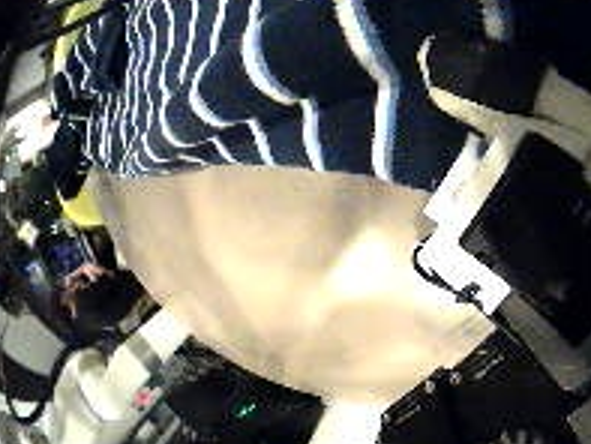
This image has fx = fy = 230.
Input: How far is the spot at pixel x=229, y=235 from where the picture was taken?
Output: roughly 6.9 inches
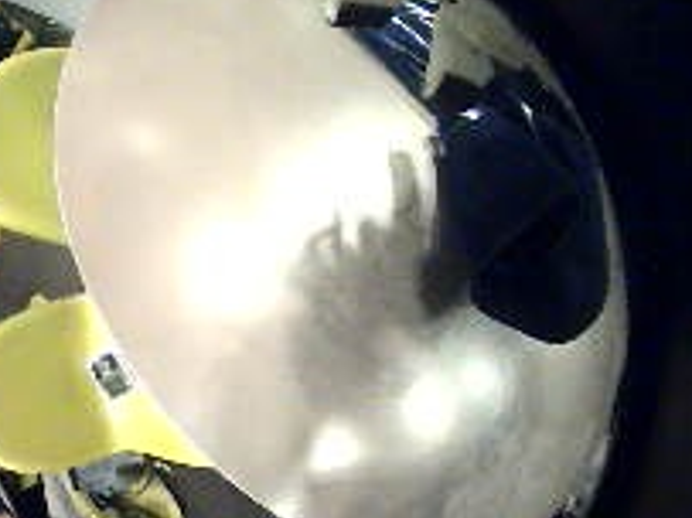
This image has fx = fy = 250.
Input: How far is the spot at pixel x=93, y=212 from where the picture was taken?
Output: roughly 5.9 inches
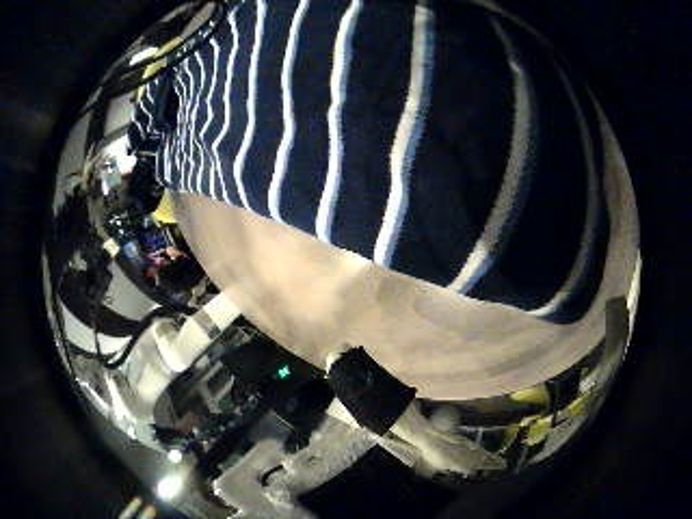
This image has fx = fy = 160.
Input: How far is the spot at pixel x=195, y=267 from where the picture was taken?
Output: roughly 45.2 inches
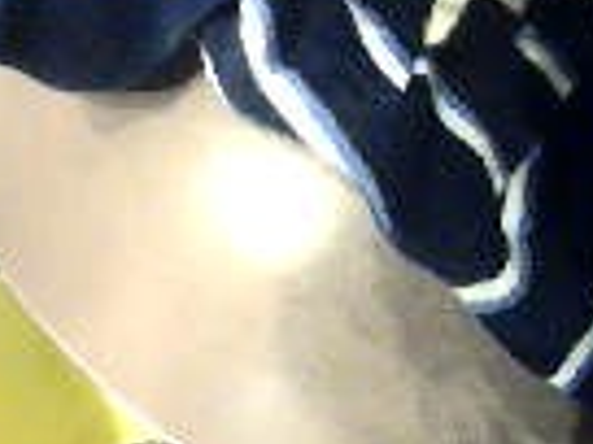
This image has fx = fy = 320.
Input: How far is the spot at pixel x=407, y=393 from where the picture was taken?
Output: roughly 3.3 inches
